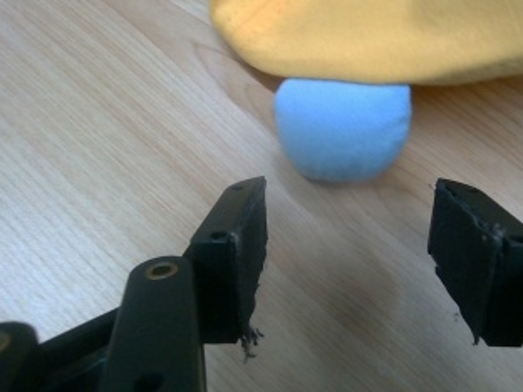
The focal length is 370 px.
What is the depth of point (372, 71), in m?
0.107
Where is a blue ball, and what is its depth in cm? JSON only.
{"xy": [344, 129], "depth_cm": 11.0}
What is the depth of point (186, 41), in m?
0.156
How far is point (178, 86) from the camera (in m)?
0.146
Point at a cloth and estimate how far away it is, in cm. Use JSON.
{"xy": [445, 29], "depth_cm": 9.7}
